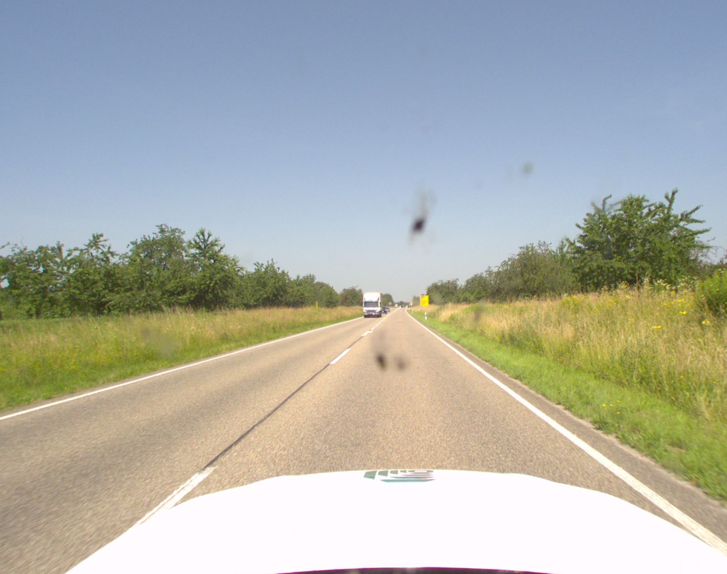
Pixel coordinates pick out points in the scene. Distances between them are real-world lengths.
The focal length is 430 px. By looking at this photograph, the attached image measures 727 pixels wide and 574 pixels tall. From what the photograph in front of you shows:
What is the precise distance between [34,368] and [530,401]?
1118 centimetres

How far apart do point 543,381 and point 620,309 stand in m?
5.61

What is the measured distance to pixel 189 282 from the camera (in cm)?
3869

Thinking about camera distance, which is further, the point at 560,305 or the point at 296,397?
the point at 560,305

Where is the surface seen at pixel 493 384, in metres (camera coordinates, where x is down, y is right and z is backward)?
(1.89, 2.56, -8.11)

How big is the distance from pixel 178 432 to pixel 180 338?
42.3 ft

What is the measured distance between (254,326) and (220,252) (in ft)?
61.2

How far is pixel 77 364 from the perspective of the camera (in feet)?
38.4

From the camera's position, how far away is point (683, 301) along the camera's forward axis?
352 inches

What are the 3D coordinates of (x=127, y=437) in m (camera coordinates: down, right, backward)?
(1.81, -2.84, -5.31)

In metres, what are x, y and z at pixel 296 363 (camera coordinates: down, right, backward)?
(2.13, -1.84, -12.07)

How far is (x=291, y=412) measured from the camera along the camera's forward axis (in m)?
6.31

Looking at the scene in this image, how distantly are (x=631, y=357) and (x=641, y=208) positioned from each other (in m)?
23.0

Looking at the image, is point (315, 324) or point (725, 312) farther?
point (315, 324)

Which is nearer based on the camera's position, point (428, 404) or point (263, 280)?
point (428, 404)

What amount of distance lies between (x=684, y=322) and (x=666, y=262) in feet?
63.9

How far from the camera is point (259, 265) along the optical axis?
65.1 meters

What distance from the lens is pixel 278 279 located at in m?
62.9

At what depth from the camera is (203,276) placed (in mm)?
39870

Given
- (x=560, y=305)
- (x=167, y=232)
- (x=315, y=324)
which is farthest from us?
(x=167, y=232)

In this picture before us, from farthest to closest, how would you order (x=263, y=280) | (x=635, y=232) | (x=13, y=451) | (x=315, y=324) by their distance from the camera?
(x=263, y=280)
(x=315, y=324)
(x=635, y=232)
(x=13, y=451)

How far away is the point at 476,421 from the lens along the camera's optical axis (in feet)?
18.3

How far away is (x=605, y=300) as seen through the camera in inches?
555
